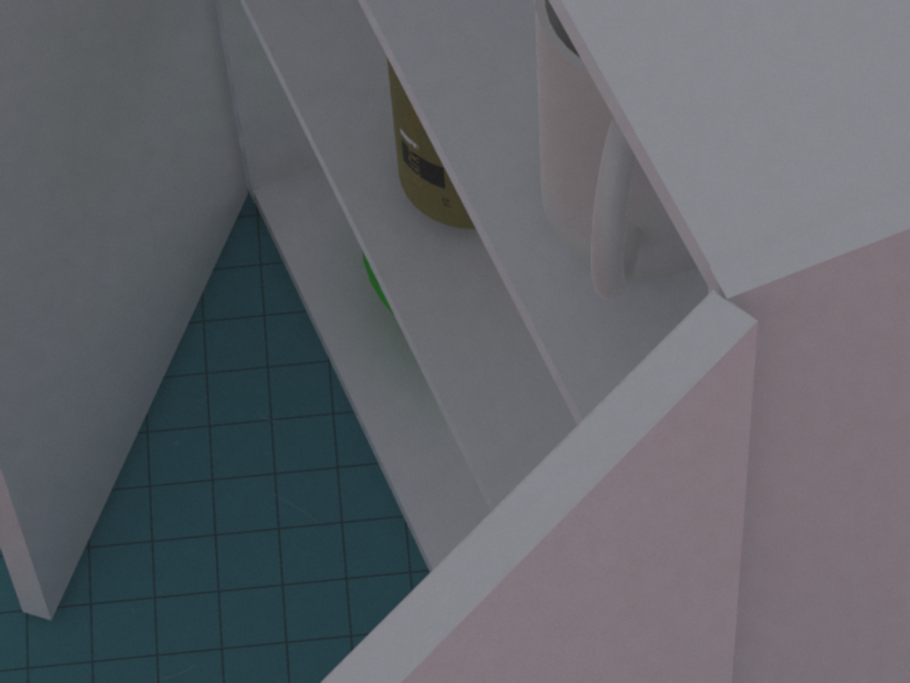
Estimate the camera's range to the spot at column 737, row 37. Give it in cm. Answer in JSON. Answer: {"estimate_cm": 81.5}
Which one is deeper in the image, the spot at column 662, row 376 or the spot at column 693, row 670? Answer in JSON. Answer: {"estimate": "spot at column 693, row 670"}
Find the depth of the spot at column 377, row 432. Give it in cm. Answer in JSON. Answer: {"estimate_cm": 145.6}
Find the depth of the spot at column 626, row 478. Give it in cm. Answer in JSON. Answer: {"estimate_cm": 76.2}
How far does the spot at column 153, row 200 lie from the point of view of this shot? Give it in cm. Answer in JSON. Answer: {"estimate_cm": 140.1}
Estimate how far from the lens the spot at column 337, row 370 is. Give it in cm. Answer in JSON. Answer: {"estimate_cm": 147.8}
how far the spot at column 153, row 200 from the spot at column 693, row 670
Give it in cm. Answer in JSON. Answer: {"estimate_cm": 56.0}
